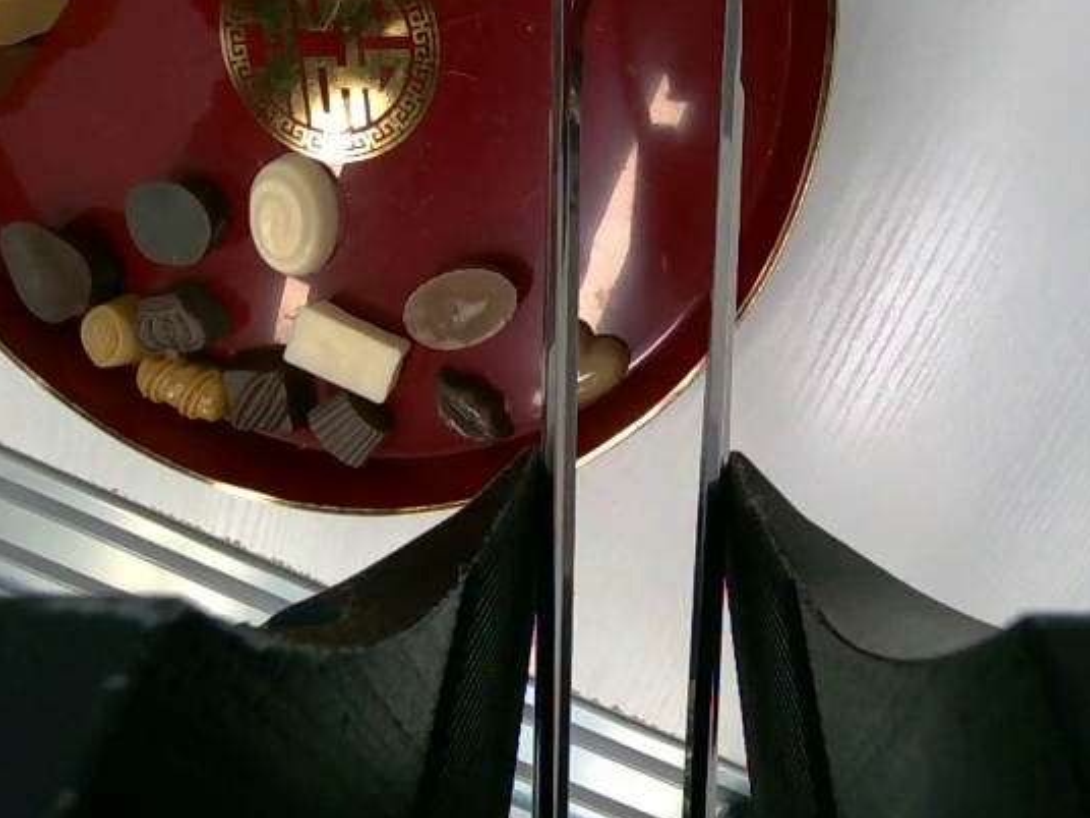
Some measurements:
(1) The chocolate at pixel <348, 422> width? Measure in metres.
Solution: 0.025 m
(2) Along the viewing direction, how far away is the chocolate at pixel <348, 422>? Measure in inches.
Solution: 10.6 in
